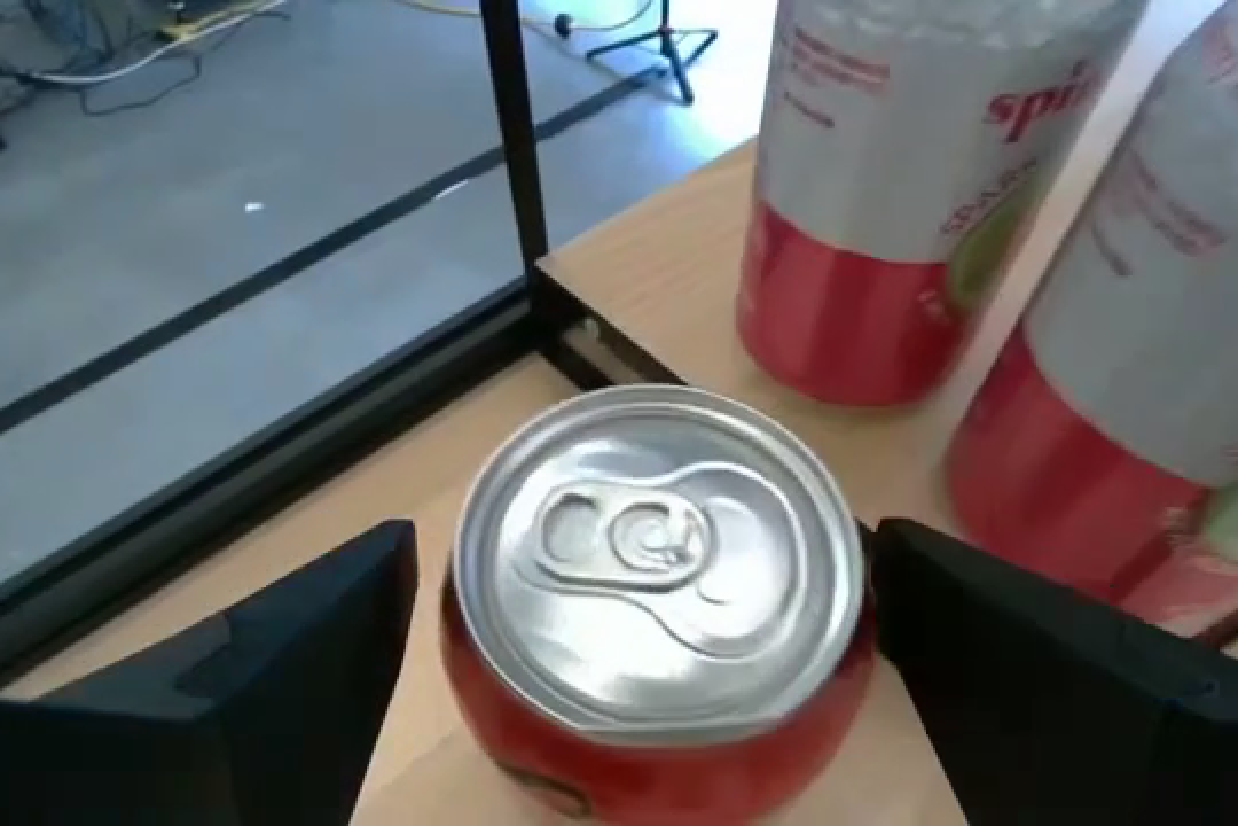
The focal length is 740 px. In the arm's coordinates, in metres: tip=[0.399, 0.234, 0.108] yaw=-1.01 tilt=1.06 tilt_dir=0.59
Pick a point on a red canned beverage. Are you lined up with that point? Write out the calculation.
Red canned beverage: at (659, 655)
Where the gripper would land, going straight down: (634, 549)
Offset right in the image ≈ 0.001 m
Offset up in the image ≈ -0.021 m
Image right, in the arm's axes = (cos(yaw), sin(yaw)) = (cos(-1.01), sin(-1.01)) = (0.532, -0.847)
Image up, in the arm's axes = (-sin(yaw), cos(yaw)) = (0.847, 0.532)
Move = offset right * image right + offset up * image up = 0.001 * (0.532, -0.847) + (-0.021) * (0.847, 0.532) = (-0.017, -0.012) m
New position = tip + move = (0.399, 0.234) + (-0.017, -0.012) = (0.382, 0.222) m
Length of the move = sqrt((-0.017)^2 + (-0.012)^2) = 0.021 m
Lined up (within 0.02 m)? 0.021 >= 0.02, so no
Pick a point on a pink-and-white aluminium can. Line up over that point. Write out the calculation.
Pink-and-white aluminium can: at (1117, 460)
Where the gripper would land, going straight down: (634, 549)
Offset right in the image ≈ 0.086 m
Offset up in the image ≈ 0.023 m
Image right, in the arm's axes = (cos(yaw), sin(yaw)) = (cos(-1.01), sin(-1.01)) = (0.532, -0.847)
Image up, in the arm's axes = (-sin(yaw), cos(yaw)) = (0.847, 0.532)
Move = offset right * image right + offset up * image up = 0.086 * (0.532, -0.847) + 0.023 * (0.847, 0.532) = (0.065, -0.061) m
New position = tip + move = (0.399, 0.234) + (0.065, -0.061) = (0.464, 0.173) m
Length of the move = sqrt(0.065^2 + (-0.061)^2) = 0.089 m
Lined up before moving (within 0.02 m)? 0.089 >= 0.02, so no
